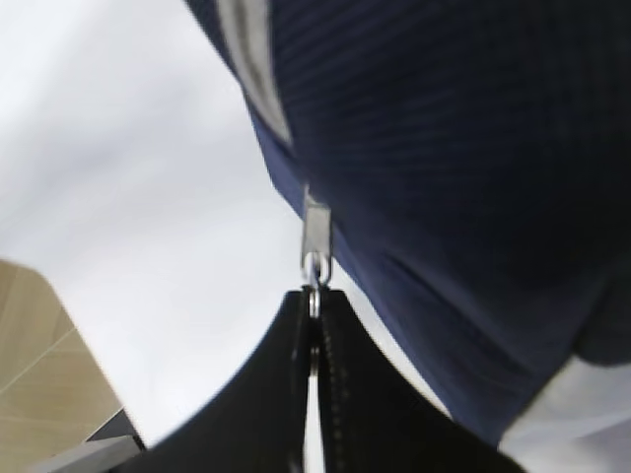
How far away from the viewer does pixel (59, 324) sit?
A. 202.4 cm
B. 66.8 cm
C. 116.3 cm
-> C.
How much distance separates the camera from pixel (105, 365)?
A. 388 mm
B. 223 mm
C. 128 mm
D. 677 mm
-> B.
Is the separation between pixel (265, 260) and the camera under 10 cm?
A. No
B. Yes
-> A.
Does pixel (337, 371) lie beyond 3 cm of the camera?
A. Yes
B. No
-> A.
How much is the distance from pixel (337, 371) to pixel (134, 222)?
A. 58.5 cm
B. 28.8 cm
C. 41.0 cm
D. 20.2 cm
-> D.
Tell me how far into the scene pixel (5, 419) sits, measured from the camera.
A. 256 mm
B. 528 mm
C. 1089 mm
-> C.
